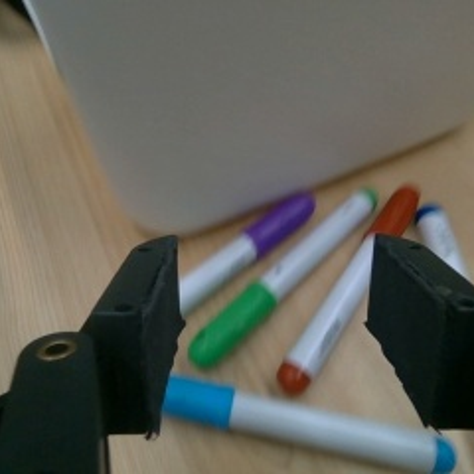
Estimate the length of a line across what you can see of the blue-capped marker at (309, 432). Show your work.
True size ≈ 1.5 cm
Edges: (306, 447), (315, 409)
Size in pixels = √((315 - 306)² + (447 - 409)²) = 39 px
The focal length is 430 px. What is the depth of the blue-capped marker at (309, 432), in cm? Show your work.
Distance = focal length · true size / size in pixels = 430 · 1.5 / 39 = 16.5 cm
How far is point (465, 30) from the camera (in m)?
0.194
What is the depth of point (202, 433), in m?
0.180
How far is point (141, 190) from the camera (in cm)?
19.3
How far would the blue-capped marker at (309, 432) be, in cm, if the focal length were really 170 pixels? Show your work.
Distance = focal length · true size / size in pixels = 170 · 1.5 / 39 = 6.5 cm
